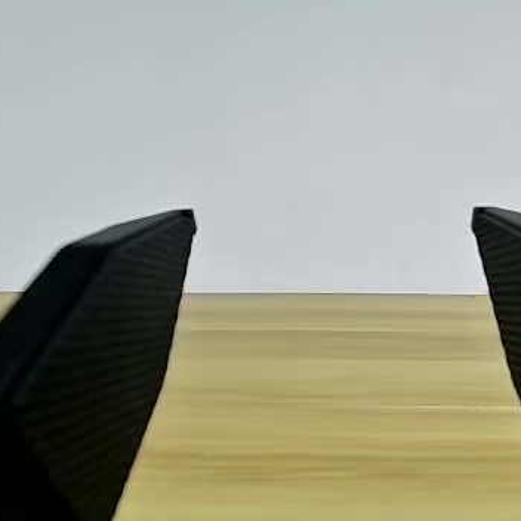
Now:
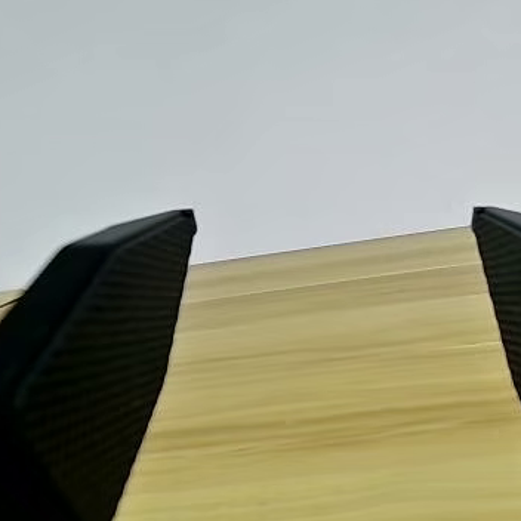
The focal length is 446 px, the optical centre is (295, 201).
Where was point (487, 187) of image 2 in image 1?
[439, 257]
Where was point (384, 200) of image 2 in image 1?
[347, 253]
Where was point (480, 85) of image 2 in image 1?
[444, 167]
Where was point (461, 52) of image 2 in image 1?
[431, 137]
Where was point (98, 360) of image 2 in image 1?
on the gripper
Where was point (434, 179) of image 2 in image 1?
[394, 242]
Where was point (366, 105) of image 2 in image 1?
[343, 167]
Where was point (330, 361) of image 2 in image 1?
[270, 388]
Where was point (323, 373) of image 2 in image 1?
[261, 397]
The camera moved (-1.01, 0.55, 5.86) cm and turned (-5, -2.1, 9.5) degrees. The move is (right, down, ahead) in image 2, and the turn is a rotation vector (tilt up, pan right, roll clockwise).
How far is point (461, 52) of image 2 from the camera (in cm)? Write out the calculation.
Match in image 1: (431, 137)
Lens distortion: small
Corrected for the turn = (431, 137) rotated by (5, 2.1, -9.5) degrees = (436, 72)
Disparity in x = 436 - 461 = -25 px
Pixels from centre = 436 - 295 = 141 px
Depth = (focal length × move right - pixels from centre × move ahead) / disparity = (446 × (-1.01) - 141 × 5.86) / (-25) = (-450.46 - 826.26) / (-25) = -1276.72 / (-25) = 51.1 cm
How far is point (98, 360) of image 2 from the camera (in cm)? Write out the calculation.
Match in image 1: it moves with the camera, so can't triangulate
Depth by eye ≈ 6.1 cm
